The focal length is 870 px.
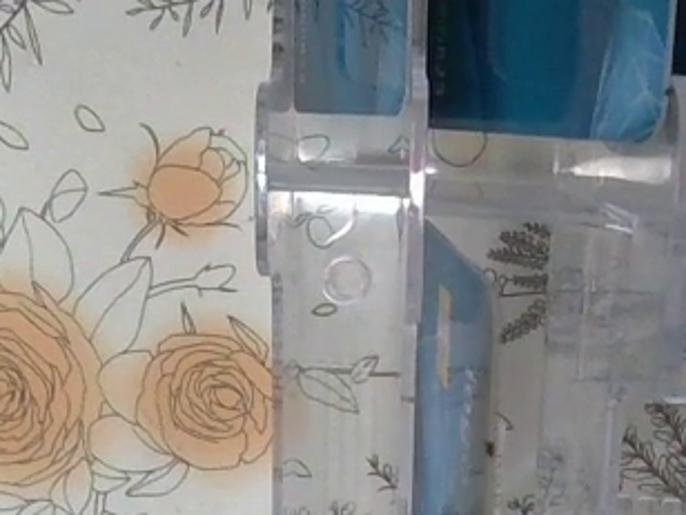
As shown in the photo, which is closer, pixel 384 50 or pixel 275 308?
pixel 384 50

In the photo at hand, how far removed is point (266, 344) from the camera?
0.16 meters

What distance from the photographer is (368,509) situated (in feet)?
0.51

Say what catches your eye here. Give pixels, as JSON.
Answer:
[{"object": "clear acrylic rack", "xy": [353, 168]}]

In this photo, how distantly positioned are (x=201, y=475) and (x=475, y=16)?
102mm

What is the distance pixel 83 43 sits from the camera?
156 mm

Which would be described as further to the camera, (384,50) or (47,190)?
(47,190)

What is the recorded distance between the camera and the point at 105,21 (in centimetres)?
15.4

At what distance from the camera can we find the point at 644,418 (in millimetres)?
142

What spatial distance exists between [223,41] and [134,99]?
0.063 ft

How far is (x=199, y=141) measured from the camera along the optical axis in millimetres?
154

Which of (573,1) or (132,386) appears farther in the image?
(132,386)

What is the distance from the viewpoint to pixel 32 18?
15.7cm

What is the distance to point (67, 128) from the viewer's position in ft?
0.52

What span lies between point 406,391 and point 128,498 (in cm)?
6.1

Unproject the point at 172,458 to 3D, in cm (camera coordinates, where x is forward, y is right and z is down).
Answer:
(16.5, -3.1, 3.7)

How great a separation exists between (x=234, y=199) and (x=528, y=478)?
7.0 centimetres

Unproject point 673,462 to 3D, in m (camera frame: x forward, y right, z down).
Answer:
(0.142, 0.056, 0.035)
